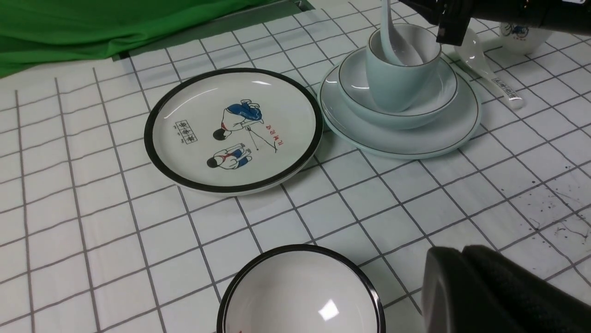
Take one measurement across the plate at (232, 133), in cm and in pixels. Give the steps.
Real span ≈ 18.7 cm
Edges: (144, 132), (321, 132)
Apparent span = 321 − 144 = 177 px
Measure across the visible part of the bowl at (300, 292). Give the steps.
Real span ≈ 10.4 cm
Edges: (227, 288), (374, 288)
Apparent span = 374 − 227 = 147 px
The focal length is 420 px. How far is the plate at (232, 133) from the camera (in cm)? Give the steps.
Depth = focal length × real span / apparent span = 420 × 18.7 / 177 = 44.4 cm
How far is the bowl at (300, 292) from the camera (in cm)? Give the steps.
Depth = focal length × real span / apparent span = 420 × 10.4 / 147 = 29.7 cm
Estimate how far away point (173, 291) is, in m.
0.35
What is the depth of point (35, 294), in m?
0.35
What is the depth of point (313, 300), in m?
0.32
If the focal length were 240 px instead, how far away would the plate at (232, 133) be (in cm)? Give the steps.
Depth = focal length × real span / apparent span = 240 × 18.7 / 177 = 25.4 cm
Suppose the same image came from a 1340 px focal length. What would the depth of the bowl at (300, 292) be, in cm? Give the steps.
Depth = focal length × real span / apparent span = 1340 × 10.4 / 147 = 94.8 cm
